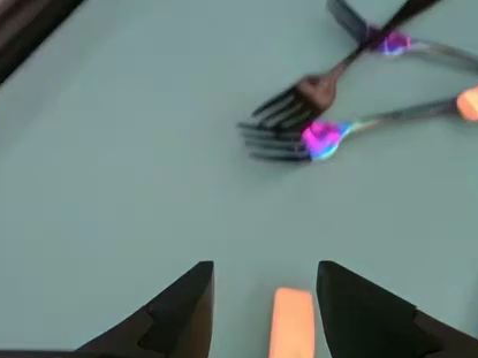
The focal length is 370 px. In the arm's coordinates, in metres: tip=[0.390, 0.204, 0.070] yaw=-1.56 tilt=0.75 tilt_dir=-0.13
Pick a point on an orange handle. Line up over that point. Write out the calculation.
Orange handle: at (291, 332)
Where the gripper would land: (232, 310)
Error right in the image ≈ 0.026 m
Error up in the image ≈ -0.010 m
Image right, in the arm's axes = (cos(yaw), sin(yaw)) = (cos(-1.56), sin(-1.56)) = (0.011, -1.000)
Image up, in the arm's axes = (-sin(yaw), cos(yaw)) = (1.000, 0.011)
Move = error right * image right + error up * image up = 0.026 * (0.011, -1.000) + (-0.010) * (1.000, 0.011) = (-0.010, -0.026) m
Target = tip + move = (0.390, 0.204) + (-0.010, -0.026) = (0.380, 0.178) m
Distance to move = sqrt((-0.010)^2 + (-0.026)^2) = 0.028 m
Already lined up (within 0.02 m)? 0.028 >= 0.02, so no
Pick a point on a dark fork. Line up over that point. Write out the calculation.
Dark fork: at (300, 104)
Where the gripper would land: (232, 310)
Error right in the image ≈ 0.038 m
Error up in the image ≈ 0.117 m
Image right, in the arm's axes = (cos(yaw), sin(yaw)) = (cos(-1.56), sin(-1.56)) = (0.011, -1.000)
Image up, in the arm's axes = (-sin(yaw), cos(yaw)) = (1.000, 0.011)
Move = error right * image right + error up * image up = 0.038 * (0.011, -1.000) + 0.117 * (1.000, 0.011) = (0.117, -0.037) m
Target = tip + move = (0.390, 0.204) + (0.117, -0.037) = (0.507, 0.167) m
Distance to move = sqrt(0.117^2 + (-0.037)^2) = 0.123 m
Already lined up (within 0.02 m)? 0.123 >= 0.02, so no
